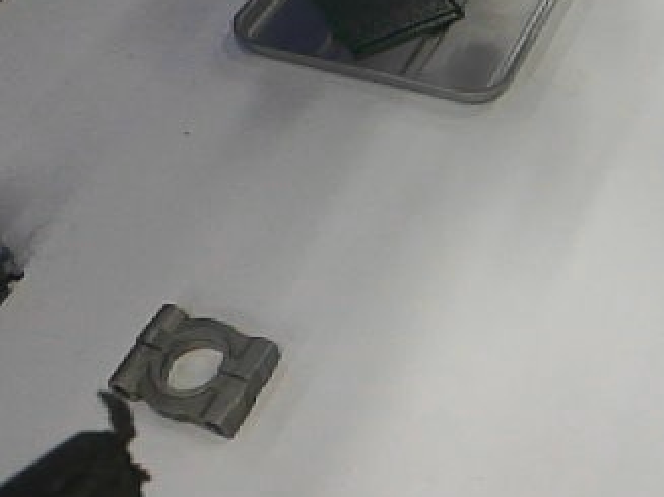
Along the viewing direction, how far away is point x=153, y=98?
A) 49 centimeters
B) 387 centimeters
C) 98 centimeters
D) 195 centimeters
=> A
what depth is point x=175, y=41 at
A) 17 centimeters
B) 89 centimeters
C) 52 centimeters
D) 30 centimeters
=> C
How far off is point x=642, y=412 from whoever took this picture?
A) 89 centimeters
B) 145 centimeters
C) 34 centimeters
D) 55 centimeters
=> C
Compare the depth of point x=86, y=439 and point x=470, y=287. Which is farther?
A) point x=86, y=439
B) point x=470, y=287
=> B
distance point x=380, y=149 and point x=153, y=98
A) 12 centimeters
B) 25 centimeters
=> A
